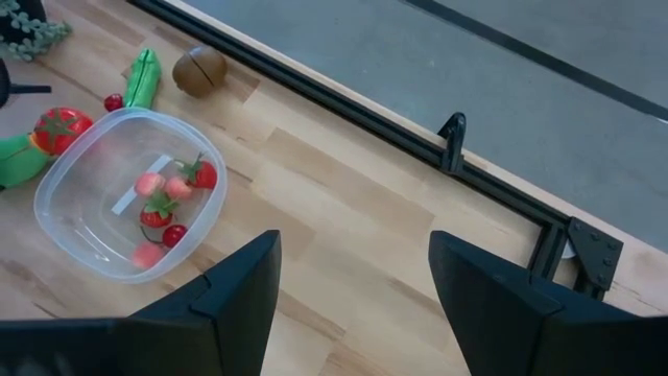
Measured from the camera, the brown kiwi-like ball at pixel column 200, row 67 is 39.8 cm away.
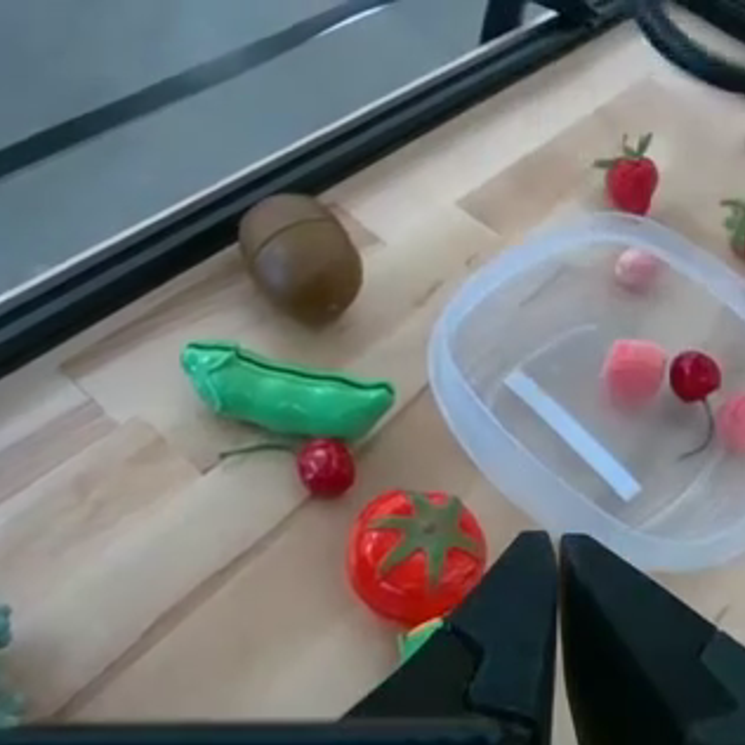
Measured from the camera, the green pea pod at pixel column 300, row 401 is 32.4 cm away.
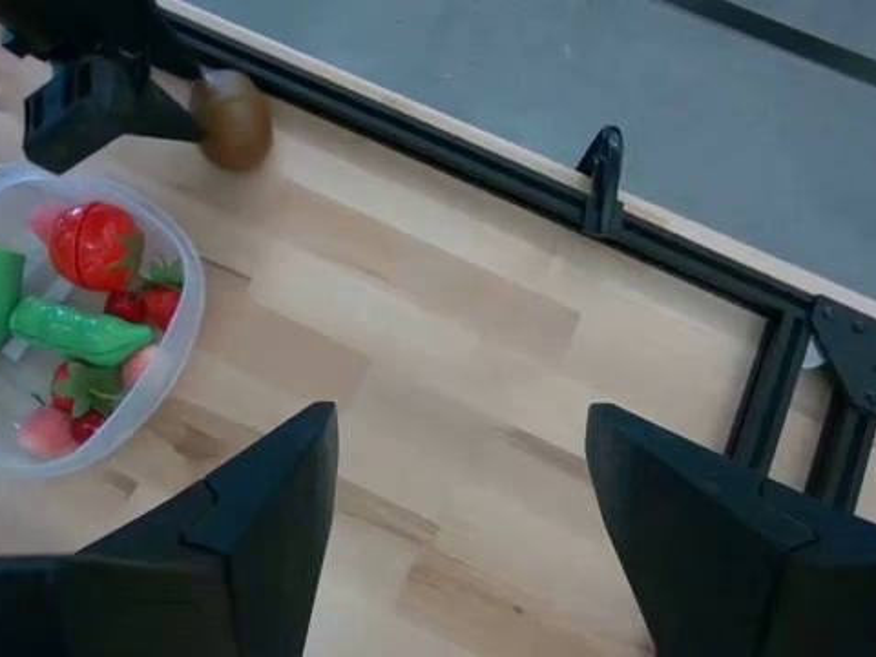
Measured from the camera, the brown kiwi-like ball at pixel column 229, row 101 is 36.7 cm away.
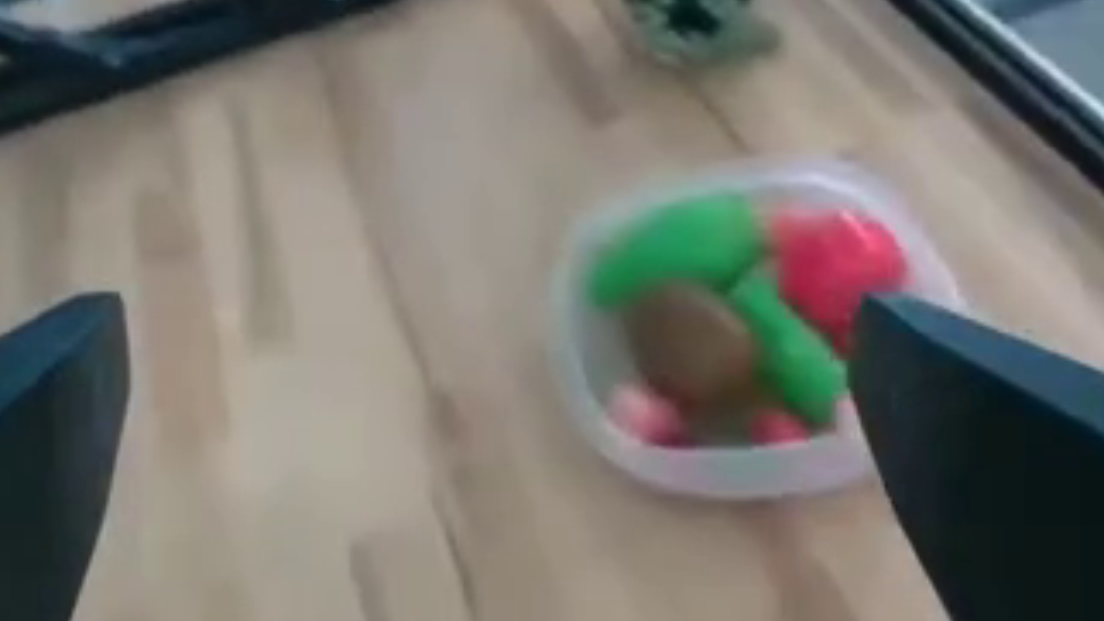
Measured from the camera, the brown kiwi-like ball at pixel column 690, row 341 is 48.5 cm away.
